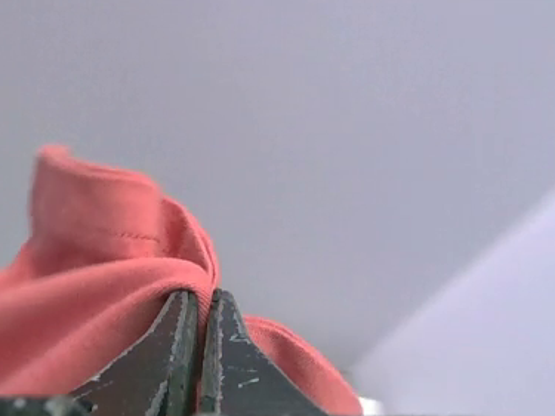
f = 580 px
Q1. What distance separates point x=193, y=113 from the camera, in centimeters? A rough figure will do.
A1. Approx. 67 centimeters.

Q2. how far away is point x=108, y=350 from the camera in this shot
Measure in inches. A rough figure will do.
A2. Approx. 6 inches.

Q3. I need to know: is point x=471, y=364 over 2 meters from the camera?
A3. No.

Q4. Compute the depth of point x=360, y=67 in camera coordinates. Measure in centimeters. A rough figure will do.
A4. Approx. 71 centimeters.

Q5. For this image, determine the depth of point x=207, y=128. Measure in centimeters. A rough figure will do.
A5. Approx. 69 centimeters.

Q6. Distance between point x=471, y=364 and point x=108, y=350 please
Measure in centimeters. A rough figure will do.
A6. Approx. 99 centimeters.

